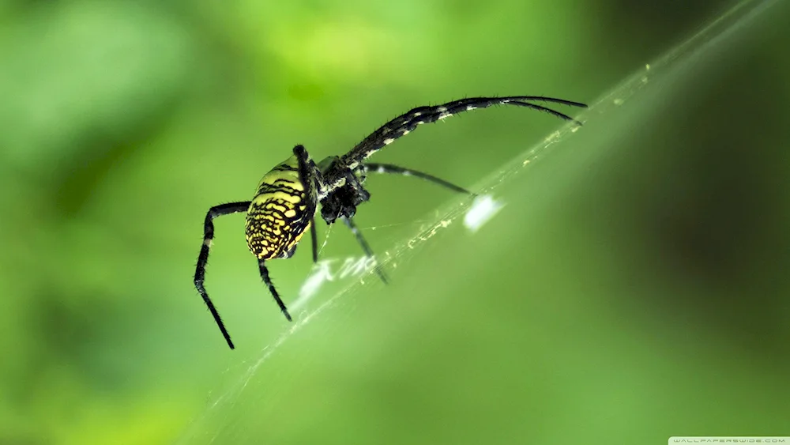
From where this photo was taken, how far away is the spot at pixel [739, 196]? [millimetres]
66 millimetres.
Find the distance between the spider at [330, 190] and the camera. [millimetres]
83 millimetres.
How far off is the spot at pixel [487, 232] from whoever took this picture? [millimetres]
65 millimetres.
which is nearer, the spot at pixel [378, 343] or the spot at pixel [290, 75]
The spot at pixel [378, 343].
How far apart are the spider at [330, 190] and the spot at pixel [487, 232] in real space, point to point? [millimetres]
27 millimetres.
